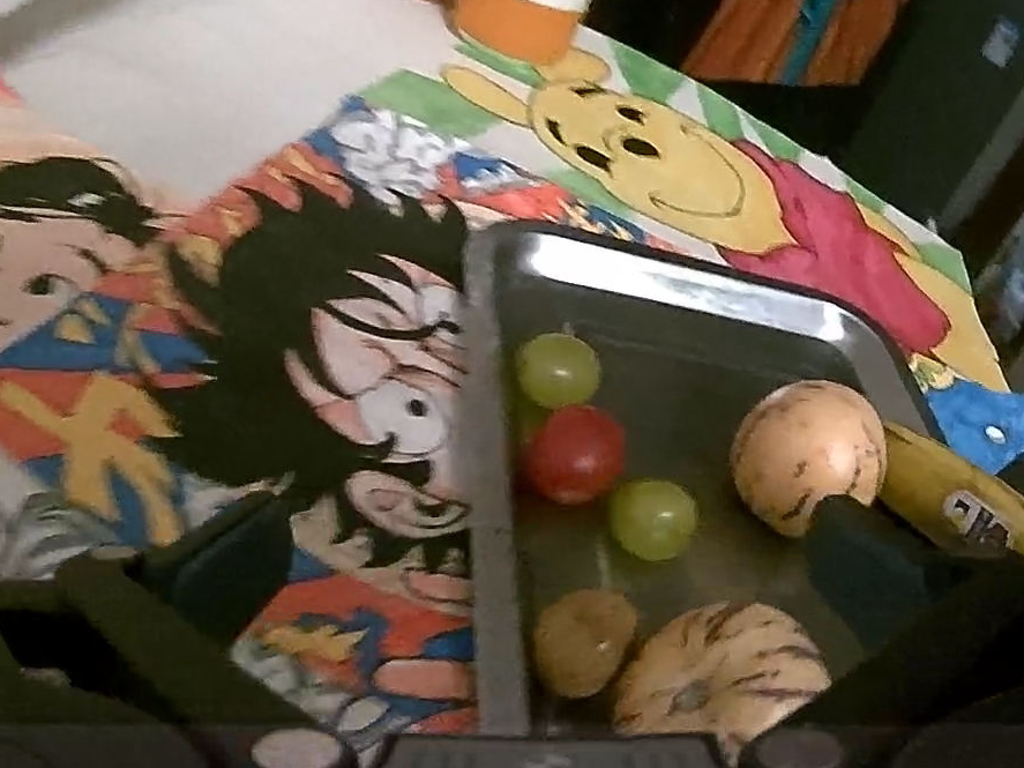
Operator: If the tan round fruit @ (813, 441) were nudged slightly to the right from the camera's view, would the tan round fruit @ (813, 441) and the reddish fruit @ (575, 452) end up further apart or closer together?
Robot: further apart
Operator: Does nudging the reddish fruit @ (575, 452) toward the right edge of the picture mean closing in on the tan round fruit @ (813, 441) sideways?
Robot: yes
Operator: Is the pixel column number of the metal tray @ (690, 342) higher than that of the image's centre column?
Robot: yes
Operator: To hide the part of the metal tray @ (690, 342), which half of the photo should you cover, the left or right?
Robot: right
